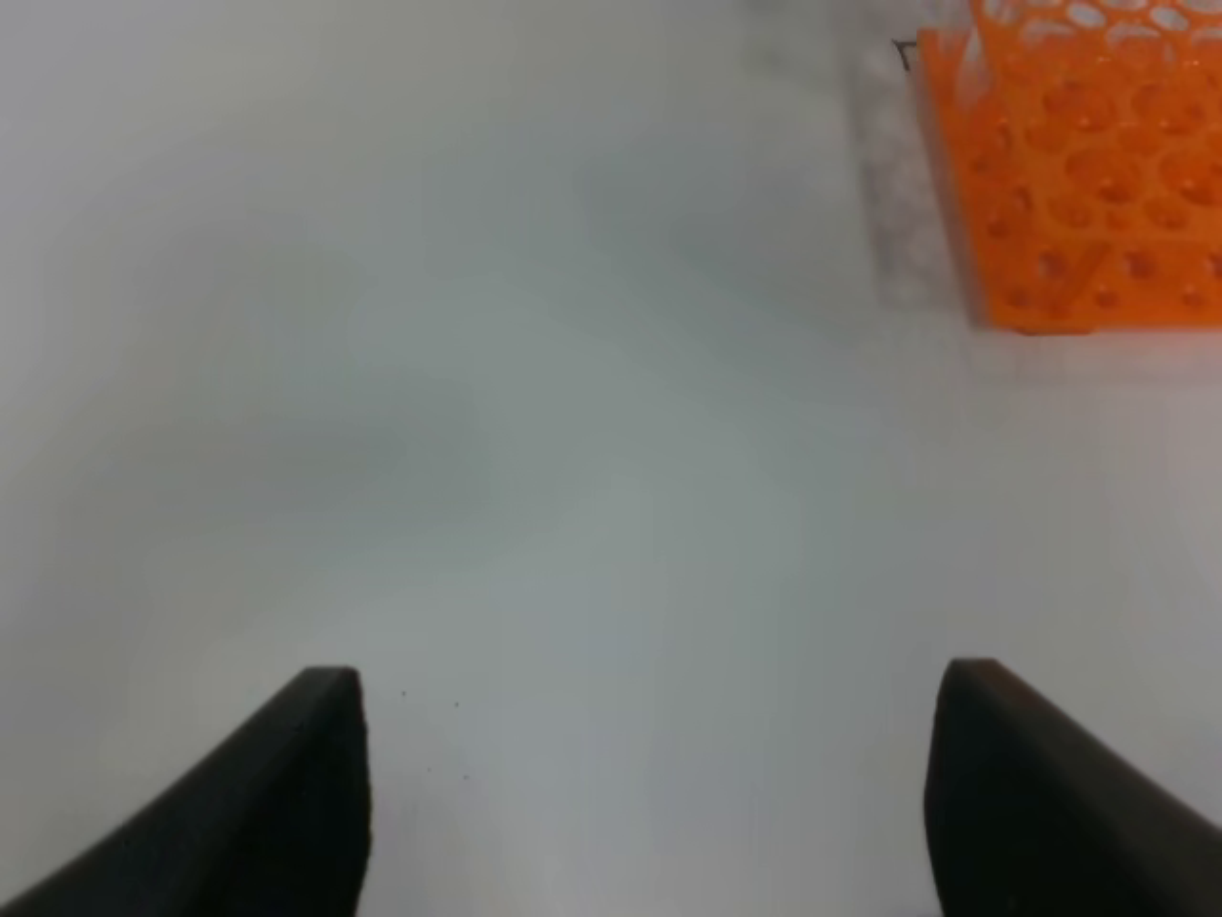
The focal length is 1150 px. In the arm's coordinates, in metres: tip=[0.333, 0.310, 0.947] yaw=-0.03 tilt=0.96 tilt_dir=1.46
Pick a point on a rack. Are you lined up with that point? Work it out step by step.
Rack: at (1079, 172)
Where the gripper would land, going straight down: below the picture
Error right in the picture ≈ 0.194 m
Error up in the picture ≈ 0.287 m
Picture right, in the arm's axes = (cos(yaw), sin(yaw)) = (cos(-0.03), sin(-0.03)) = (1.000, -0.030)
Picture up, in the arm's axes = (-sin(yaw), cos(yaw)) = (0.030, 1.000)
Move = error right × picture right + error up × picture up = 0.194 × (1.000, -0.030) + 0.287 × (0.030, 1.000) = (0.203, 0.281) m
Target = tip + move = (0.333, 0.310) + (0.203, 0.281) = (0.536, 0.591) m
Distance to move = √(0.203² + 0.281²) = 0.347 m
Lined up (within 0.02 m)? 0.347 ≥ 0.02, so no
